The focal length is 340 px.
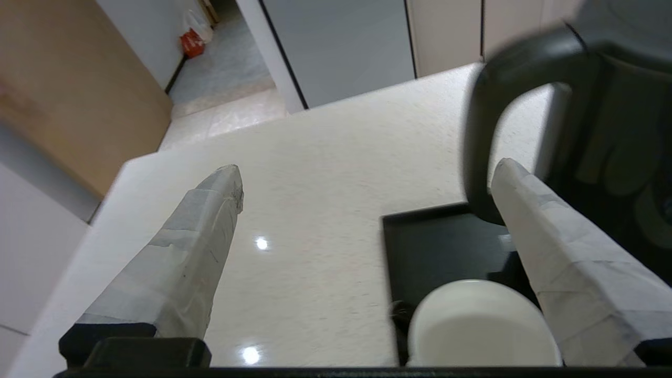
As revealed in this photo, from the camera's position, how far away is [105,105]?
2.239 meters

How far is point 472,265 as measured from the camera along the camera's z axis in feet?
1.179

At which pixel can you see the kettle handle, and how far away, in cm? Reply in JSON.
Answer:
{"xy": [481, 132], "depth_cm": 21.3}

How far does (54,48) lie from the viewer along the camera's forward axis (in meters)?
1.955

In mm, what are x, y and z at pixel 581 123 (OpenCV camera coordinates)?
(143, -41, 195)

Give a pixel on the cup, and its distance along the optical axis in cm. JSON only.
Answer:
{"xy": [483, 325], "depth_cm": 22.8}

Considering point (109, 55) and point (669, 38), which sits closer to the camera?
point (669, 38)

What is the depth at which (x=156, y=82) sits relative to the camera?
2893mm

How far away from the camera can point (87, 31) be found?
2.243 metres

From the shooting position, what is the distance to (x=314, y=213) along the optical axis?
485 millimetres

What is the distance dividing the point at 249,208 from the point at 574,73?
0.449m

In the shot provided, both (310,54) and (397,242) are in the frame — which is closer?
(397,242)

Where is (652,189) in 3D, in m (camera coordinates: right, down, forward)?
(0.190, -0.003, 0.200)

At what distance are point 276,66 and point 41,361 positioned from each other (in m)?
1.346

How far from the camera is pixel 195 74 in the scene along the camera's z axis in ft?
11.224

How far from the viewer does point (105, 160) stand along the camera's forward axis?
212.7cm

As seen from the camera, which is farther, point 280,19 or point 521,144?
point 280,19

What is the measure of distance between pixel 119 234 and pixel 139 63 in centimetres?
268.0

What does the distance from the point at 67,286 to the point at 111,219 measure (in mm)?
133
